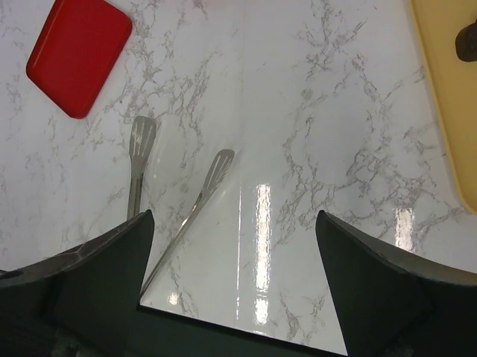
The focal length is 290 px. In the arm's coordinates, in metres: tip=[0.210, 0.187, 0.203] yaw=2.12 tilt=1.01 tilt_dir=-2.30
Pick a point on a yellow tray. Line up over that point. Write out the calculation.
Yellow tray: pixel (440, 18)
Going straight down, the gripper lands at: (307, 210)
Gap right in the image ≈ 0.134 m
Gap up in the image ≈ 0.186 m
Image right, in the arm's axes = (cos(yaw), sin(yaw)) = (cos(2.12), sin(2.12)) = (-0.522, 0.853)
Image up, in the arm's axes = (-sin(yaw), cos(yaw)) = (-0.853, -0.522)
Move = gap right × image right + gap up × image up = 0.134 × (-0.522, 0.853) + 0.186 × (-0.853, -0.522) = (-0.229, 0.017) m
Goal = tip + move = (0.210, 0.187) + (-0.229, 0.017) = (-0.019, 0.204) m
Length of the move = √((-0.229)² + 0.017²) = 0.230 m
Lined up before the move (within 0.02 m)? 0.230 ≥ 0.02, so no
